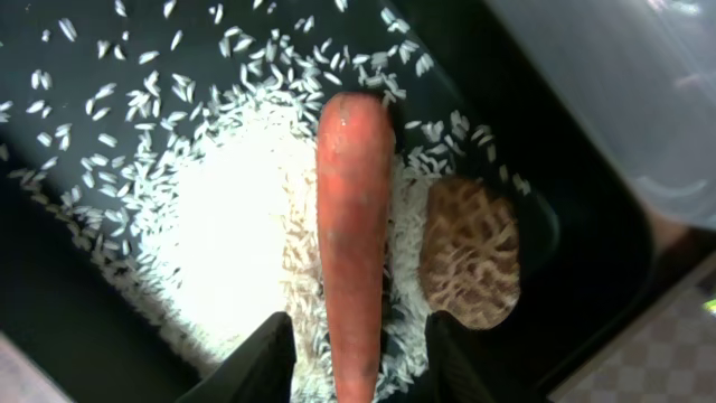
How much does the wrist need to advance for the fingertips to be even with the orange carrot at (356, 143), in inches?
2.0 inches.
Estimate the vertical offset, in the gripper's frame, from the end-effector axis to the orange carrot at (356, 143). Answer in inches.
Up 1.4 inches.
